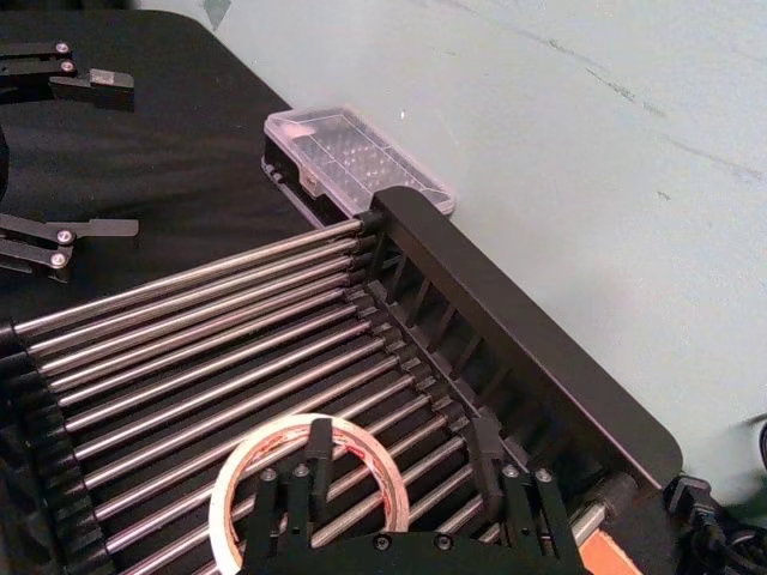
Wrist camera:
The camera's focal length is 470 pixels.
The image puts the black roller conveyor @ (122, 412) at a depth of 246 millimetres.
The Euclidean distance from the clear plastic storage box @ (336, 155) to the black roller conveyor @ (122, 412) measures 245 millimetres.
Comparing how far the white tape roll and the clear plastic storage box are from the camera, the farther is the clear plastic storage box.
